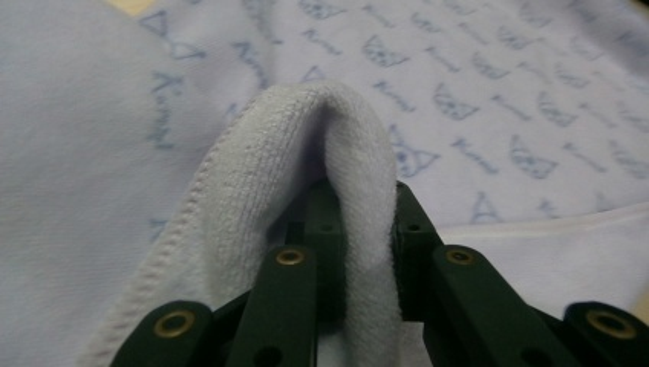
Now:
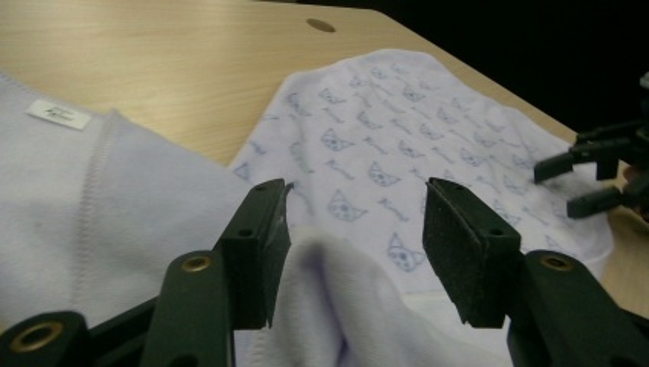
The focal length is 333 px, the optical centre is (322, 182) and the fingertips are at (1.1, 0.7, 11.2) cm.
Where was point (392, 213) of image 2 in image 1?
[392, 100]
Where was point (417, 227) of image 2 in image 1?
[425, 120]
